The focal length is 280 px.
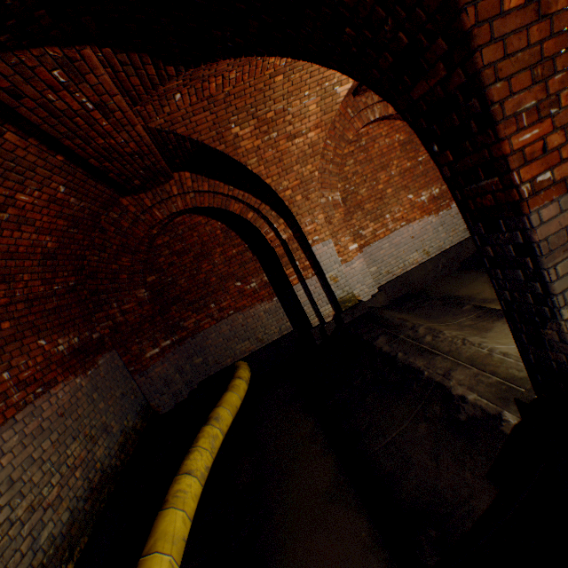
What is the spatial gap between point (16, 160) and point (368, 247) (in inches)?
251

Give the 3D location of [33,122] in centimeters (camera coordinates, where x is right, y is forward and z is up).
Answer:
(-230, 261, 149)

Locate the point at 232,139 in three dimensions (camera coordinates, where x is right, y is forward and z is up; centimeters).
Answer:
(-83, 460, 234)

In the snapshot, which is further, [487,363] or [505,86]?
[487,363]

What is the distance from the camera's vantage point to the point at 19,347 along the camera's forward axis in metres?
3.55

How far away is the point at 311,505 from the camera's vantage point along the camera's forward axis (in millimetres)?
3172

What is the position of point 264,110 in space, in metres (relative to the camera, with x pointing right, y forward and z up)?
(-0.30, 4.45, 2.72)

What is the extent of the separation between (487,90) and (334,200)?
5032 millimetres

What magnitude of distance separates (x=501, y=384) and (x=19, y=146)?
5.45 metres

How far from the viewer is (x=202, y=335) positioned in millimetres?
6754

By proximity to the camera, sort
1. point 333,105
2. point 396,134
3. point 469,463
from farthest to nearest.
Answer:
point 396,134 > point 333,105 > point 469,463

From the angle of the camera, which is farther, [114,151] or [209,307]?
[209,307]

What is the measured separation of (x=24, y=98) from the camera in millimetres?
2334

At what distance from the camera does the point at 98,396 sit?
4.60 m

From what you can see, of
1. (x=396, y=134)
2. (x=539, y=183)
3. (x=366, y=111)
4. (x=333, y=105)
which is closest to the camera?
(x=539, y=183)

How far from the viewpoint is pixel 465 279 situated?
21.8 ft

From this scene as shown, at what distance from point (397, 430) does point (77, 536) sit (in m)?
3.79

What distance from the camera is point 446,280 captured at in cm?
709

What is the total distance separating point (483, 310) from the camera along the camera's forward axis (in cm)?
490

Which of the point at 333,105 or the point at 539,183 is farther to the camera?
the point at 333,105

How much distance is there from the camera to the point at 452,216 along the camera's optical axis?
740 cm

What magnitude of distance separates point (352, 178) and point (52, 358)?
22.0 feet

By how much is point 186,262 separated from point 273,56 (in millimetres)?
4950
